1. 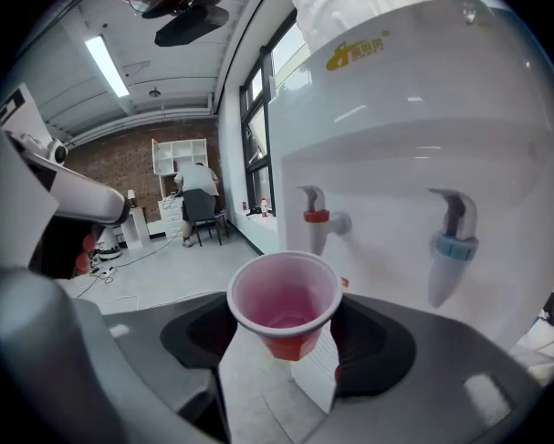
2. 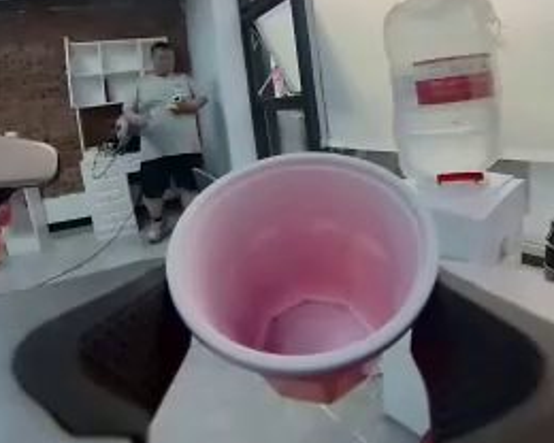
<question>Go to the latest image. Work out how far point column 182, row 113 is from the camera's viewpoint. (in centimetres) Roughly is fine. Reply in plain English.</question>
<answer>The estimated depth of point column 182, row 113 from the camera is 243 centimeters.</answer>
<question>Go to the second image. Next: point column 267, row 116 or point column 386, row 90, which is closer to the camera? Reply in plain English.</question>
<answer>Of point column 386, row 90 and point column 267, row 116, the one nearer the lens is point column 386, row 90.</answer>
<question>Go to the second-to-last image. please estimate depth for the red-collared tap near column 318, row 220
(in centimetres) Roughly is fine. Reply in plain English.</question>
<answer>The red-collared tap near column 318, row 220 appears at a camera distance of 12 centimeters.</answer>
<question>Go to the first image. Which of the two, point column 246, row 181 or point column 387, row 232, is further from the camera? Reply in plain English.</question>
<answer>Given point column 246, row 181 and point column 387, row 232, the farther one from the lens is point column 246, row 181.</answer>
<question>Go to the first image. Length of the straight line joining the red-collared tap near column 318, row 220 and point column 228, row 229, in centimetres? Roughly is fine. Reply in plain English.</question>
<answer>distance from the red-collared tap near column 318, row 220 to point column 228, row 229 is roughly 266 centimeters</answer>
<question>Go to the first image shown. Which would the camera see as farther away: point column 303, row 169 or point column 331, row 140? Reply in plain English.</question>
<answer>Comparing point column 303, row 169 with point column 331, row 140, the object at greater depth is point column 303, row 169.</answer>
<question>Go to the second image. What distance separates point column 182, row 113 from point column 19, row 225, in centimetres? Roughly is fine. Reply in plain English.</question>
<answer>Measured point to point, point column 182, row 113 and point column 19, row 225 are 197 centimeters apart.</answer>
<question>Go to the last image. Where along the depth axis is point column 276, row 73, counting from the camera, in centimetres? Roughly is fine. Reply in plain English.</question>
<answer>From the lens, point column 276, row 73 is about 249 centimeters away.</answer>
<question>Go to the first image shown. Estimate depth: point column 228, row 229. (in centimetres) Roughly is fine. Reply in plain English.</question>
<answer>The image puts point column 228, row 229 at a depth of 259 centimeters.</answer>
